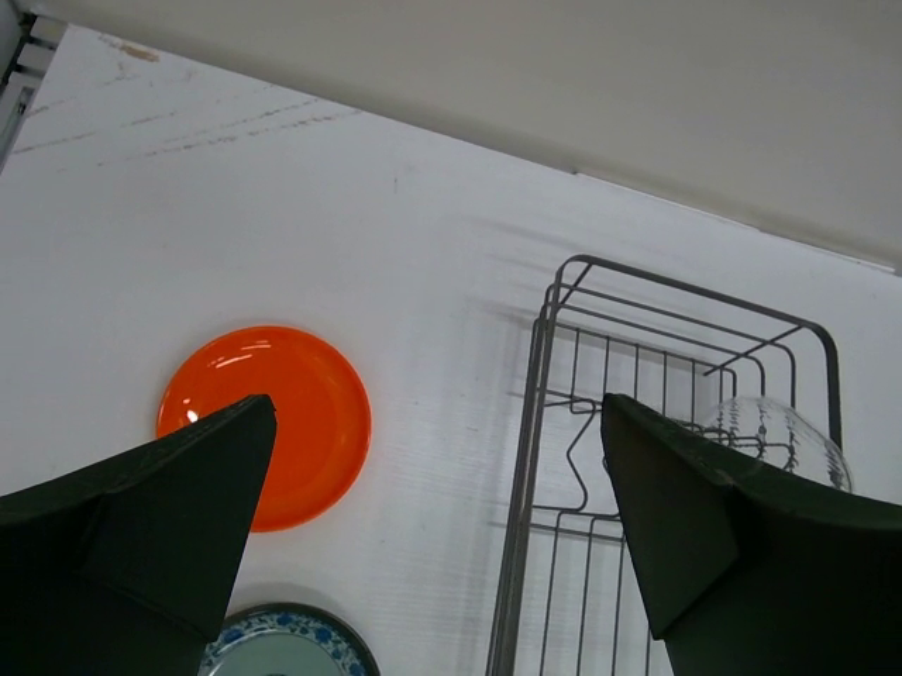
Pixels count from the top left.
How far away is the dish rack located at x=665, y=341 from the hand's fingertips? -> 0.442 meters
What's the approach distance from the fingertips to the orange plate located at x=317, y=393? -> 0.163 meters
Give the lateral move that would center the gripper on the orange plate. -> 0.101 meters left
